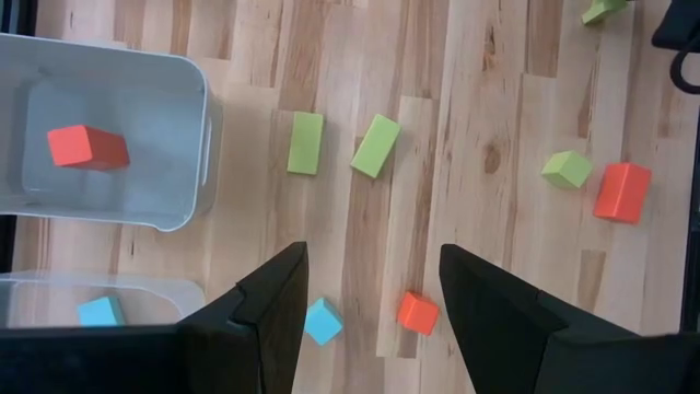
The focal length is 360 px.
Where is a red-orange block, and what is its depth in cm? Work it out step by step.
Location: (628, 176)
Edge pixels: (615, 220), (631, 163)
Size in pixels = √((631 − 615)² + (220 − 163)²) = 59 px
Real size ≈ 6.2 cm
Depth = focal length × real size ÷ size in pixels = 360 × 6.2 ÷ 59 = 37.8 cm
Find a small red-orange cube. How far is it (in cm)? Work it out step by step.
Location: (419, 312)
Edge pixels: (400, 306), (436, 321)
Size in pixels = √((436 − 400)² + (321 − 306)²) = 39 px
Real size ≈ 3.7 cm
Depth = focal length × real size ÷ size in pixels = 360 × 3.7 ÷ 39 = 34.2 cm
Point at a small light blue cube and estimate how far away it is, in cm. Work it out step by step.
Location: (324, 322)
Edge pixels: (309, 334), (334, 309)
Size in pixels = √((334 − 309)² + (334 − 309)²) = 35 px
Real size ≈ 3.3 cm
Depth = focal length × real size ÷ size in pixels = 360 × 3.3 ÷ 35 = 33.9 cm
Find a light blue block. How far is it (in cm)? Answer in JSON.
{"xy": [101, 311], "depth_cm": 32.3}
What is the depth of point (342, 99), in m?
0.366
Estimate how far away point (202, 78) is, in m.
0.292
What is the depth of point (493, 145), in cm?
38.3
